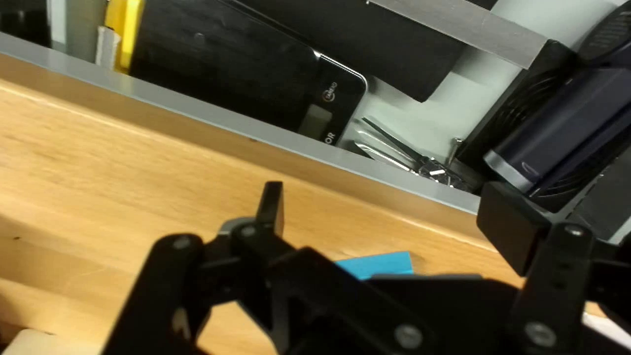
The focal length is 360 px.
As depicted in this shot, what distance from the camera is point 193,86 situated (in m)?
0.360

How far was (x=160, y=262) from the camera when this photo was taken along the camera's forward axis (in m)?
0.097

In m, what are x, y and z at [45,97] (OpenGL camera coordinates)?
(-0.165, 0.049, -0.219)

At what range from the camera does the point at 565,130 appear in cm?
34.9

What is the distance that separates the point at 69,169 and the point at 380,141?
11.16 inches

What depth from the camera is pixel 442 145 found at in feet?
1.314

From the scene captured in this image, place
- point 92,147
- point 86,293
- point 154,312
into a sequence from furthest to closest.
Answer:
point 86,293
point 92,147
point 154,312

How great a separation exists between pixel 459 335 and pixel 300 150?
206 millimetres

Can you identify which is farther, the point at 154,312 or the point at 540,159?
the point at 540,159

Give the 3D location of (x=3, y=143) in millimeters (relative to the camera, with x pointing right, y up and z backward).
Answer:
(-203, 23, -235)

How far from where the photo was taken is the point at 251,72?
353mm

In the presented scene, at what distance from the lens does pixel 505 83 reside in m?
0.363

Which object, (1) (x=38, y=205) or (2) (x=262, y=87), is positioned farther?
(2) (x=262, y=87)

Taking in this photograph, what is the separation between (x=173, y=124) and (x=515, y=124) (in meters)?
0.329

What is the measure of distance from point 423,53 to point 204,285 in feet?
0.990

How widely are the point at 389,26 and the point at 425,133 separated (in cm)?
12.3

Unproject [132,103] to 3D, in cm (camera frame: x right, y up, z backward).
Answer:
(-12.7, 5.2, -24.8)

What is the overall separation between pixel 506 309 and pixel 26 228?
1.046 feet

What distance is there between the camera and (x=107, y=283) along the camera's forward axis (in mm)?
292

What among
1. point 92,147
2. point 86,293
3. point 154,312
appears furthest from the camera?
point 86,293

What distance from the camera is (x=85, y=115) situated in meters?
0.220

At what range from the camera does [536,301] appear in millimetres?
76

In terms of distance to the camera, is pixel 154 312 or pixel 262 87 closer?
pixel 154 312
